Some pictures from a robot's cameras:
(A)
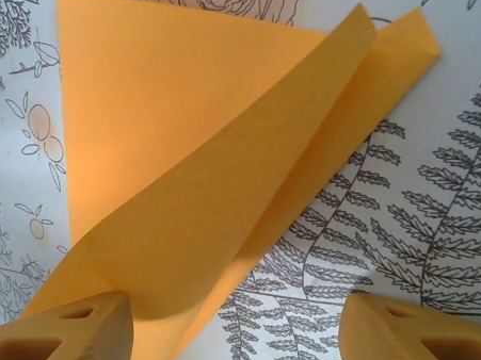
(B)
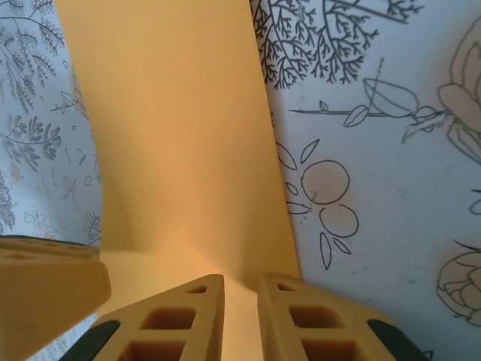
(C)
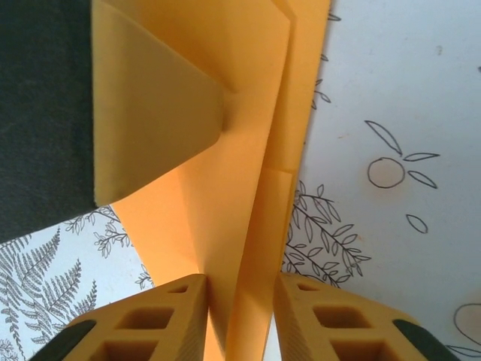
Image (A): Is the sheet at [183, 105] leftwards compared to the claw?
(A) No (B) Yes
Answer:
(B) Yes
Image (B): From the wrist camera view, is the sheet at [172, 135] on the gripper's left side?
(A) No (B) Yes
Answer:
(B) Yes
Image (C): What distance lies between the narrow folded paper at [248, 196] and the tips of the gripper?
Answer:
0.030 m
